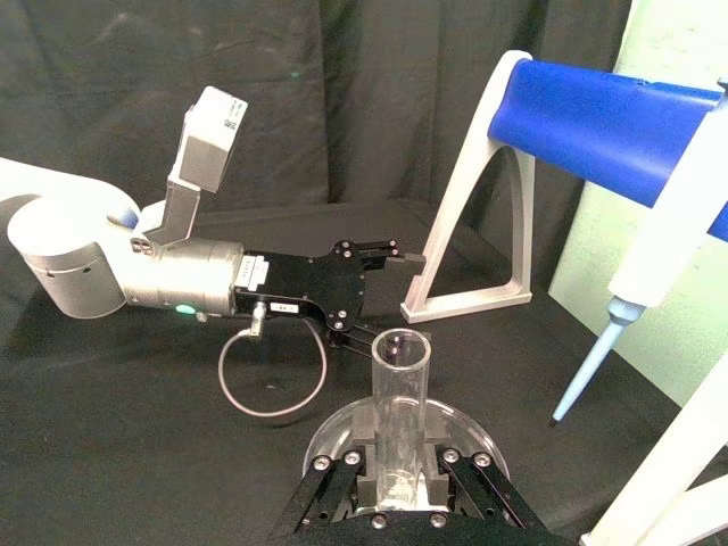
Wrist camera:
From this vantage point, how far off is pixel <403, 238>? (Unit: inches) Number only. 27.0
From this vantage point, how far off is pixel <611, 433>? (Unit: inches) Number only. 15.0
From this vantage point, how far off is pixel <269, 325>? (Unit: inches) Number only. 18.7
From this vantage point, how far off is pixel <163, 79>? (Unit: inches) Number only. 25.1
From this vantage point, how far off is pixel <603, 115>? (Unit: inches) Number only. 11.9
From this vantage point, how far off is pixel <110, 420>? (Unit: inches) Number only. 14.5
